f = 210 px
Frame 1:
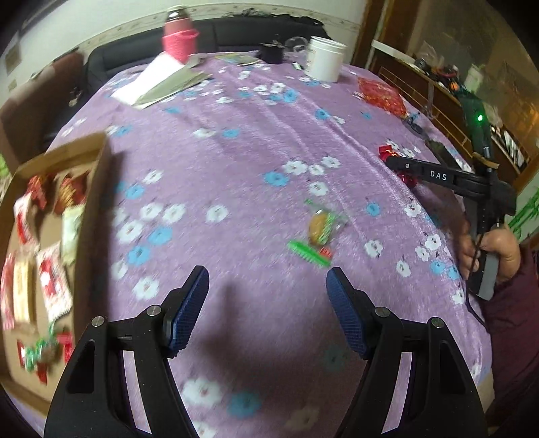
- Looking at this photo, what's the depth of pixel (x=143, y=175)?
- That's 19.3 cm.
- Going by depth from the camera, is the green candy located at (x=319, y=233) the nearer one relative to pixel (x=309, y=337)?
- No.
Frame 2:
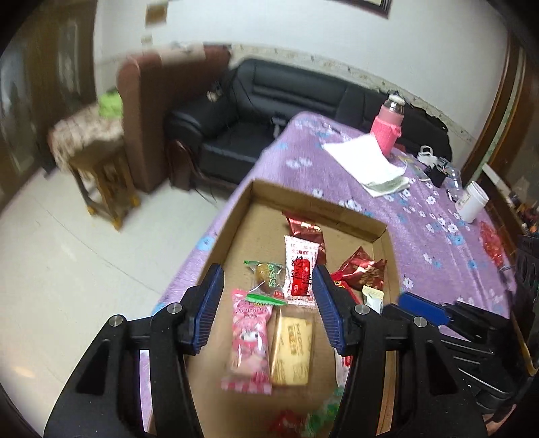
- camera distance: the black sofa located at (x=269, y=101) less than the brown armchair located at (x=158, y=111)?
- No.
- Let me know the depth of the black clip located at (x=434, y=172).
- Around 48.8 cm.
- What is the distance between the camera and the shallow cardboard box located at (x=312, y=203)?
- The camera is 26.5 cm from the shallow cardboard box located at (x=312, y=203).
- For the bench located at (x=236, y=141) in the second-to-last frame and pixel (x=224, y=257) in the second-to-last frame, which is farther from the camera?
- It's the bench located at (x=236, y=141) in the second-to-last frame.
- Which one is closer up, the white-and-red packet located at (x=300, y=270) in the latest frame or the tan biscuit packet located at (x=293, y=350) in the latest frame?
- That's the tan biscuit packet.
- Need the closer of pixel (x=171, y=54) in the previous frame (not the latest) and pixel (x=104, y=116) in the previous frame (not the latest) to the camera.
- Pixel (x=104, y=116) in the previous frame (not the latest) is nearer the lens.
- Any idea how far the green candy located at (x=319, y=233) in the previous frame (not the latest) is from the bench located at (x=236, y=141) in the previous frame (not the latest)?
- Around 14.6 cm, point to point.
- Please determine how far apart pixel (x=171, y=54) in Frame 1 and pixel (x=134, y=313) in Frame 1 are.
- They're about 52.8 cm apart.
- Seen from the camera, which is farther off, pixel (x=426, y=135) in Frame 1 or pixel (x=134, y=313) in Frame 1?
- Pixel (x=426, y=135) in Frame 1, by depth.
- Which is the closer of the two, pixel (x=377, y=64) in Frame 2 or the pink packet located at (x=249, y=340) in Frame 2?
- The closer one is the pink packet located at (x=249, y=340) in Frame 2.
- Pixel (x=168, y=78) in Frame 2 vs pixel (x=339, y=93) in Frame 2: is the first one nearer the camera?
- Yes.
